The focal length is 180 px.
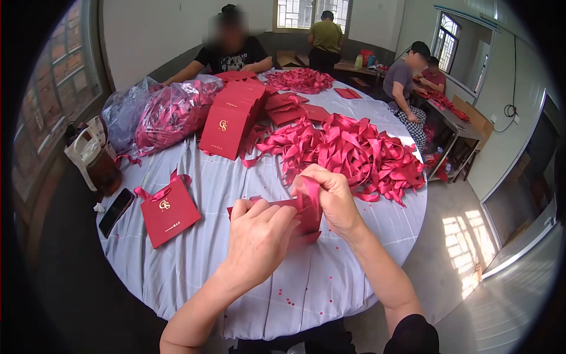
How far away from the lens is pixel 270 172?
1.548 ft

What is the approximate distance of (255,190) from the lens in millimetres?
430

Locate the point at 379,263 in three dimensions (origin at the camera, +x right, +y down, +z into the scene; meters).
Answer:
(0.137, 0.130, 0.237)

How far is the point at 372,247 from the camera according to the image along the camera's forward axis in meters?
0.24

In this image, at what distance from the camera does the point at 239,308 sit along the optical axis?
254 mm

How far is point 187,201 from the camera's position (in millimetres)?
373

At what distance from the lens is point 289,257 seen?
32.9 centimetres

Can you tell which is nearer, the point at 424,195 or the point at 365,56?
the point at 424,195

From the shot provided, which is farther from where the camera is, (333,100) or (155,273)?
(333,100)

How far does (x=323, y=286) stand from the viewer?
29.1 cm

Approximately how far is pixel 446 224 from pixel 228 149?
197.1 cm

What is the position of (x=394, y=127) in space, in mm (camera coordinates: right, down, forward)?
(458, -231, 691)

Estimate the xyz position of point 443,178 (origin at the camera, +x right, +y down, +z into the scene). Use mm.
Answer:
(1597, -14, 1406)

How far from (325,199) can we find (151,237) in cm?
37.3

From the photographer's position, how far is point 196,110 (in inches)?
20.09

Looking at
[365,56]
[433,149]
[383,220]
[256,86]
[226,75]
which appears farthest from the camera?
[365,56]

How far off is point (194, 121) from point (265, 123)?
0.812 ft

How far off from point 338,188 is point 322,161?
19.5 centimetres

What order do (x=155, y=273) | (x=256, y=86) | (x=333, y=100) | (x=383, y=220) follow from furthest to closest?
(x=333, y=100), (x=256, y=86), (x=383, y=220), (x=155, y=273)

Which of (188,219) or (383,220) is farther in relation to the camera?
(383,220)

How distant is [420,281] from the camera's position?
948mm

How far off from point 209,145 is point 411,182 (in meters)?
0.59

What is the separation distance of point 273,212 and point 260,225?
0.03m
